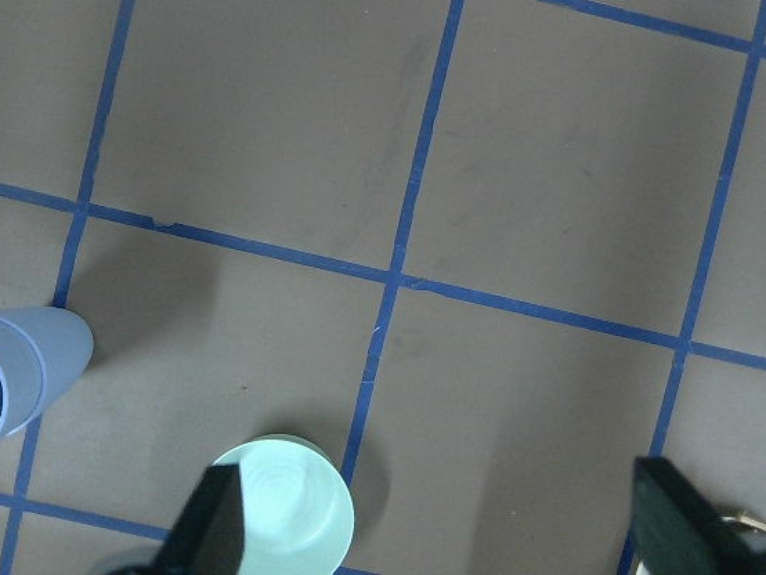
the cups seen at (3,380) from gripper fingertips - 11.7 inches
